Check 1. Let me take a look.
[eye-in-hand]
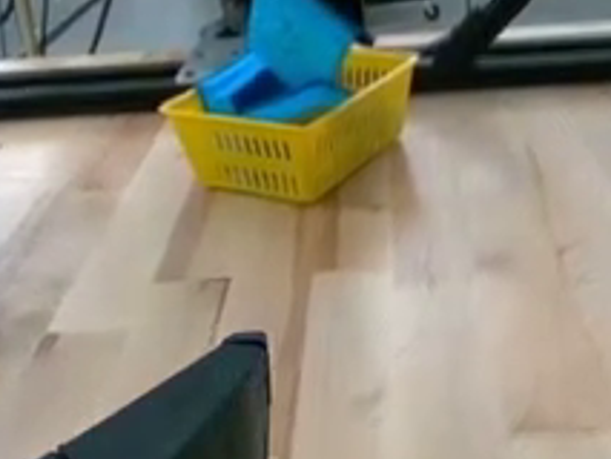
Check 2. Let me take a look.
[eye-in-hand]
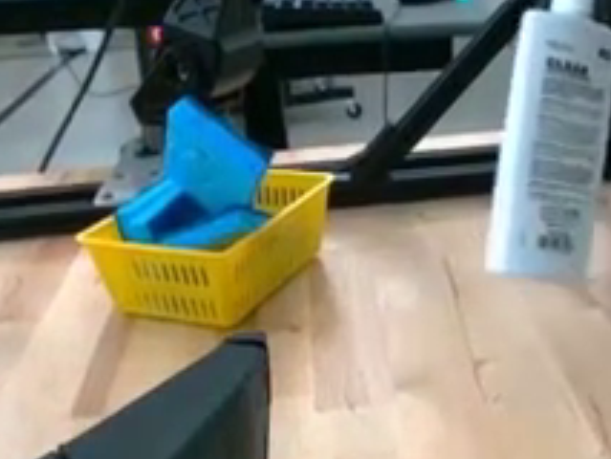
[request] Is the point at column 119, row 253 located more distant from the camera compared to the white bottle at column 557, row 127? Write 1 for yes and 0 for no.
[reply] 1
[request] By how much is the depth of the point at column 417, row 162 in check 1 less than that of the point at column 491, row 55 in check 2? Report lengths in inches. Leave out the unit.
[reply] 4.1
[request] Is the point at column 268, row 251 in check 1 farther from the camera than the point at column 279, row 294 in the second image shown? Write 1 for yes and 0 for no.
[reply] 0
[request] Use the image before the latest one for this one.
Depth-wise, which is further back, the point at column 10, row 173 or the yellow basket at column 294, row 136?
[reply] point at column 10, row 173
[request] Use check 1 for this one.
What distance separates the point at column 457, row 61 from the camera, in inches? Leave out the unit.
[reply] 29.4
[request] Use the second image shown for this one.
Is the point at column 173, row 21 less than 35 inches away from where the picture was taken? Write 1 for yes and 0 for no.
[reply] 1
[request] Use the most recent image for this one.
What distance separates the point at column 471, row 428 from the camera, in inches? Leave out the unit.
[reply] 18.3
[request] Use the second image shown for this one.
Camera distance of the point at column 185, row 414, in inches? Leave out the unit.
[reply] 3.3
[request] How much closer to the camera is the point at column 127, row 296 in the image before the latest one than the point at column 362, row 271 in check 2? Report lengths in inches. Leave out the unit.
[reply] 5.8
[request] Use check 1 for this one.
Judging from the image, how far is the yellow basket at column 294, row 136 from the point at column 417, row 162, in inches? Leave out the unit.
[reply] 4.5
